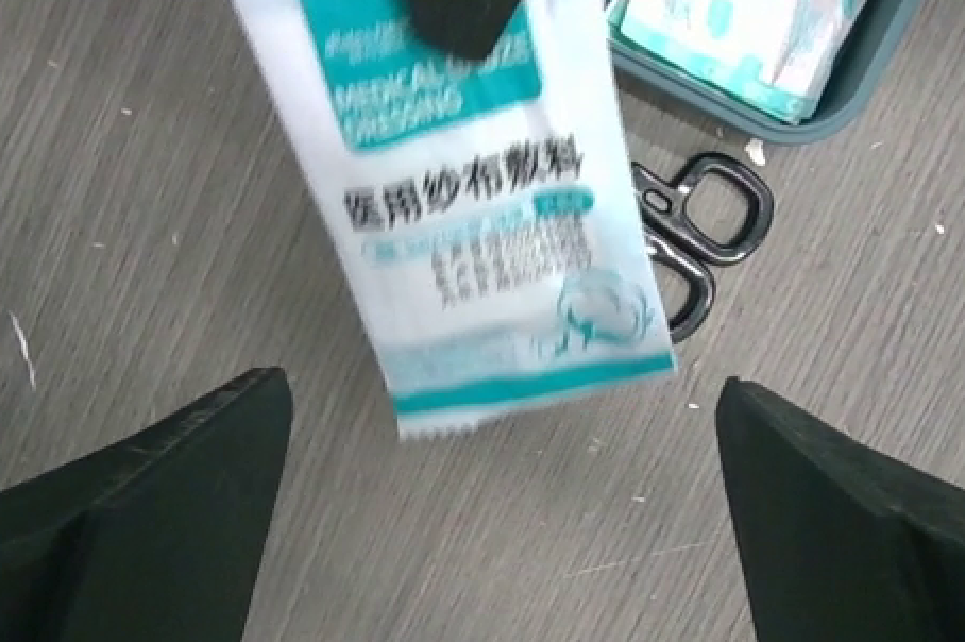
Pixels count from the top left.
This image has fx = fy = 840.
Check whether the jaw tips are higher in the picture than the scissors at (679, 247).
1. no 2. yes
1.

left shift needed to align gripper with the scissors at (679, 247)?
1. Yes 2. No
2.

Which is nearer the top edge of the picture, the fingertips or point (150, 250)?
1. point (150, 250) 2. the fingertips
1.

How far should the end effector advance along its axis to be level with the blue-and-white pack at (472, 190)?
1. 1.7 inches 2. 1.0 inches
2.

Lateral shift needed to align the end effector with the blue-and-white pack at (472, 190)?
Left: 0.2 inches.

